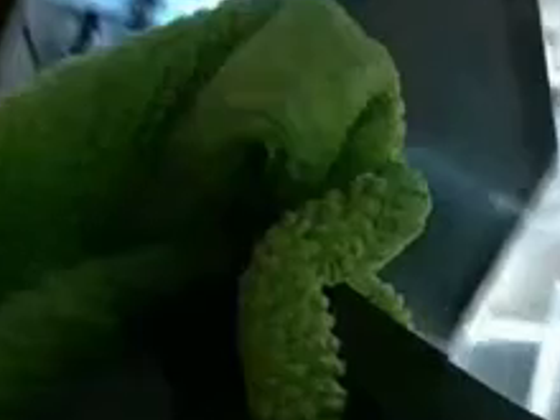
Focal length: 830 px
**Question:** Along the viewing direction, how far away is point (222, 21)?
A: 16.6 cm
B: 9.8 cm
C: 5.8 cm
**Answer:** B

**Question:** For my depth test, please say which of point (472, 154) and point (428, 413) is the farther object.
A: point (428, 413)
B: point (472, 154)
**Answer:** B

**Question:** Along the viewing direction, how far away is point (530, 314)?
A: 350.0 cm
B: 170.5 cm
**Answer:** A

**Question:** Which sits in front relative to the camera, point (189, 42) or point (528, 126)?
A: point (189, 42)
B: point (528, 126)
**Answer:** A

